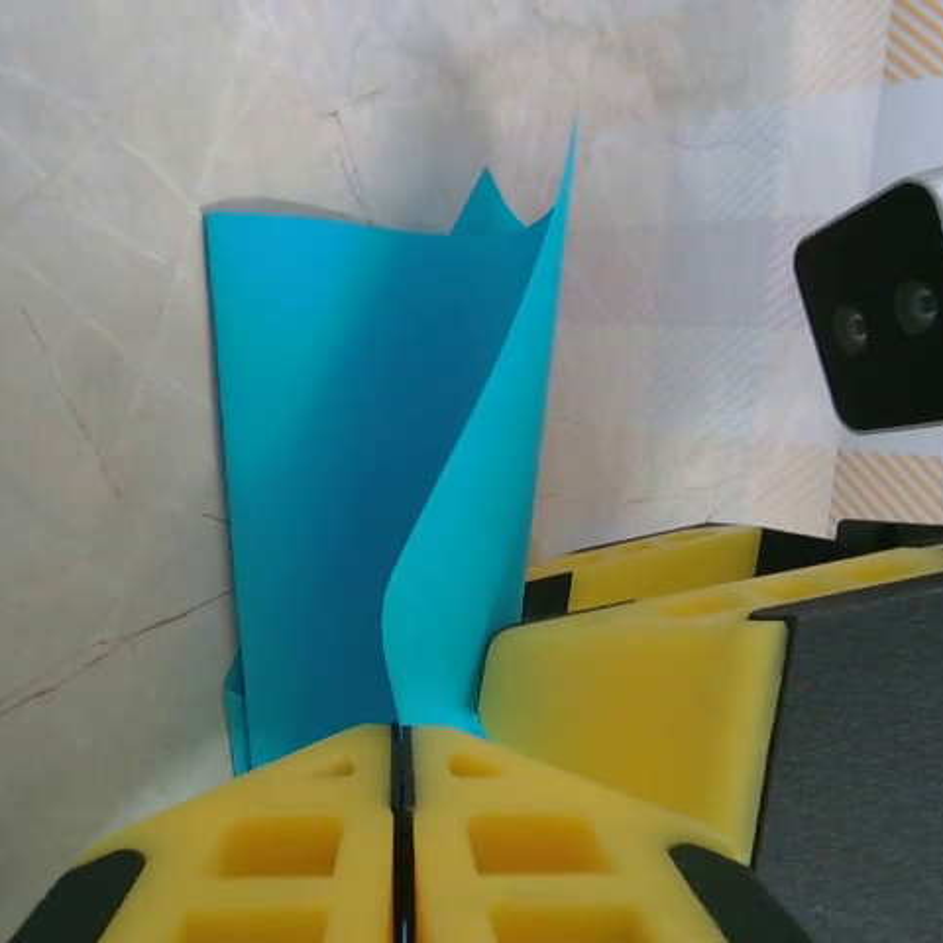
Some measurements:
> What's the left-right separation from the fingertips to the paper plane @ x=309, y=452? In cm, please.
Left 1.2 centimetres
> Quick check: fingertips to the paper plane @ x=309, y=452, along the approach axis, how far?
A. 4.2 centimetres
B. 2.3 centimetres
B
